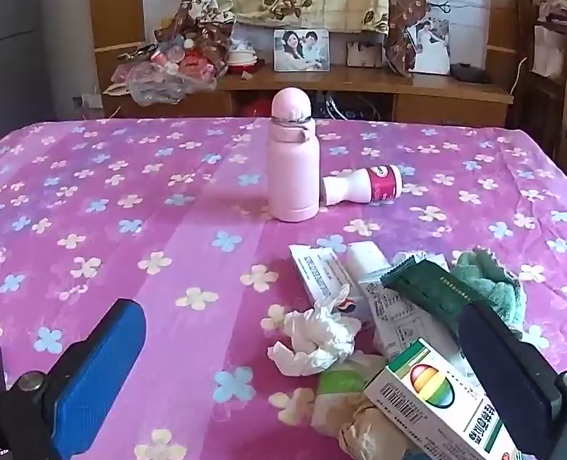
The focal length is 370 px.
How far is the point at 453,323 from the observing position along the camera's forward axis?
9.07 inches

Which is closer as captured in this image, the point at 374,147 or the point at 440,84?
the point at 374,147

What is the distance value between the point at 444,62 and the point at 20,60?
206.8cm

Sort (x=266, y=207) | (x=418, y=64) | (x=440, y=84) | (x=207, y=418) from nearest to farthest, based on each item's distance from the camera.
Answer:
1. (x=207, y=418)
2. (x=266, y=207)
3. (x=440, y=84)
4. (x=418, y=64)

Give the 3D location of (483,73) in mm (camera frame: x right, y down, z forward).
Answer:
(966, -741, 1473)

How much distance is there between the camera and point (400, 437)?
18.5 centimetres

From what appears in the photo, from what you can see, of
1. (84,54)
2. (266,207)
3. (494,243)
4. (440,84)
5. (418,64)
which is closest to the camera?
(494,243)

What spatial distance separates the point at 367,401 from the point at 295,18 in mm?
1630

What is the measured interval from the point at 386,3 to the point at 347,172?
42.83 inches

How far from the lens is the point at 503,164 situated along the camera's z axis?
0.62 m

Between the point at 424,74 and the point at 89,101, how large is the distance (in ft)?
6.06

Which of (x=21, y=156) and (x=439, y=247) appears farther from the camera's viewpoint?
(x=21, y=156)

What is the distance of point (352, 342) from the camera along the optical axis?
271mm

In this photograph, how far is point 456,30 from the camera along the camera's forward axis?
4.779ft

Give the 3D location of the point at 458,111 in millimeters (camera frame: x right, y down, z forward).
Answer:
(749, -496, 1393)

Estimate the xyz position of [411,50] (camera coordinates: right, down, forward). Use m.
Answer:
(0.575, -0.803, 1.445)

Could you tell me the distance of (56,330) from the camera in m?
0.33

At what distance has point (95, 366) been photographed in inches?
3.19

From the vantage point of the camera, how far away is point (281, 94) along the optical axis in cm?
41.1

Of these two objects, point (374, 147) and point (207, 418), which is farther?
point (374, 147)

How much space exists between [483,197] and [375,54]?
51.13 inches

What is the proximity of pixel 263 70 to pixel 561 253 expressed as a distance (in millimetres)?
1450

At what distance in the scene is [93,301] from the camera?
1.197 feet
